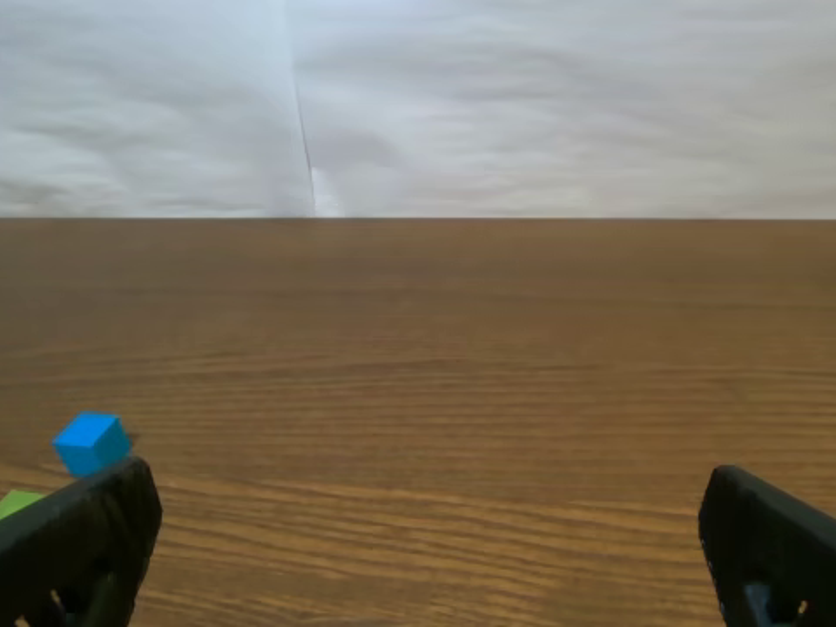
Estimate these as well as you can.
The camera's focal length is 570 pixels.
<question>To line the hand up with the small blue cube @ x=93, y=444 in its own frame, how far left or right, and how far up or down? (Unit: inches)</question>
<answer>left 7.8 in and down 5.8 in</answer>
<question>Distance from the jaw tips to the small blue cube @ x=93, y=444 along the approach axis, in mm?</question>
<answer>180 mm</answer>
